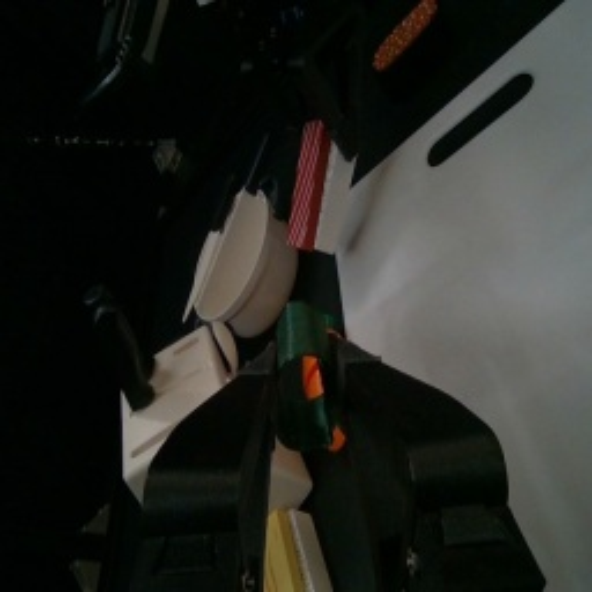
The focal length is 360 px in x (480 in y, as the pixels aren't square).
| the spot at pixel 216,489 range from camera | 0.070 m |
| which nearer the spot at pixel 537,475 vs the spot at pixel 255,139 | the spot at pixel 537,475 |
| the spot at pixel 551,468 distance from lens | 0.190 m |
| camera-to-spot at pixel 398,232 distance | 0.311 m |
